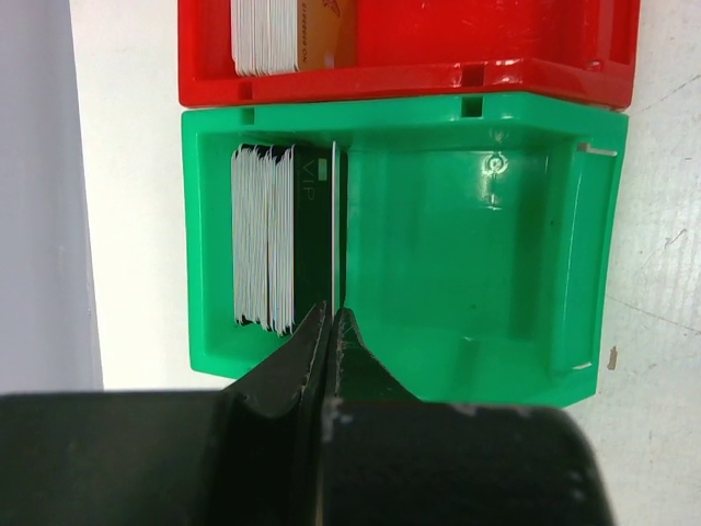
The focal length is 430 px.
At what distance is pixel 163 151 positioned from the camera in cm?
29.2

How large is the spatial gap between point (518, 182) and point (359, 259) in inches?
3.70

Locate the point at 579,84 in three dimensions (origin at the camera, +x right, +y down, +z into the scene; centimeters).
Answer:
(8.1, -6.4, 15.0)

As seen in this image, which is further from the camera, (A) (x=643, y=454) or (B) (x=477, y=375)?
(A) (x=643, y=454)

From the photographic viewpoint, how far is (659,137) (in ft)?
0.63

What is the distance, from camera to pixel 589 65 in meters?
0.16

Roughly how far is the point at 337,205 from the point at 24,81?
0.25 metres

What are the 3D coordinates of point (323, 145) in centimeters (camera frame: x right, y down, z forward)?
(-1.2, -5.9, 20.6)

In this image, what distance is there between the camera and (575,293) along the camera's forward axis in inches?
6.97

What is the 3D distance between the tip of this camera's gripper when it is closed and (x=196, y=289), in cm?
8.3

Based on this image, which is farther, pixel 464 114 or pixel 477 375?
pixel 477 375

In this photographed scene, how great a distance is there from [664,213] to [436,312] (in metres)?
0.12

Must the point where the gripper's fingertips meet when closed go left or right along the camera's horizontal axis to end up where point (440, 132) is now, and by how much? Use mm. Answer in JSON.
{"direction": "right", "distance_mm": 41}

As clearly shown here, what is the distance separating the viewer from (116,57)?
0.29 metres

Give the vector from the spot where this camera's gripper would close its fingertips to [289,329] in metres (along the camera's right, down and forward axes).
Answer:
(-0.024, 0.013, 0.063)

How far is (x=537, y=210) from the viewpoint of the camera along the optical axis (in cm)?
21.3

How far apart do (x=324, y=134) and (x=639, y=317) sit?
0.17 metres

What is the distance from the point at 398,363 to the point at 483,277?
6.6 centimetres

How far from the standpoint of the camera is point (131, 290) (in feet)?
1.06

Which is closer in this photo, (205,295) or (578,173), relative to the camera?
(578,173)

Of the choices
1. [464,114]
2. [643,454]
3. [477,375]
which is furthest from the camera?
[643,454]

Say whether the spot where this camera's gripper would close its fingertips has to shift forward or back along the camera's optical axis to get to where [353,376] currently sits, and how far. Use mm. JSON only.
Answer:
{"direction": "back", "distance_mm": 63}

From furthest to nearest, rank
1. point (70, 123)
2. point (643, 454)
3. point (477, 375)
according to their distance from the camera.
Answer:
1. point (70, 123)
2. point (643, 454)
3. point (477, 375)

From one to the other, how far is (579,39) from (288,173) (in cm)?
12.7

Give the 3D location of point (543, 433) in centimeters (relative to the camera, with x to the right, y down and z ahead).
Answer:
(1.5, 1.3, 3.2)

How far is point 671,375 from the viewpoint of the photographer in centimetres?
20.5

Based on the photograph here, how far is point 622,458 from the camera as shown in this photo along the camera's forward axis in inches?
8.61
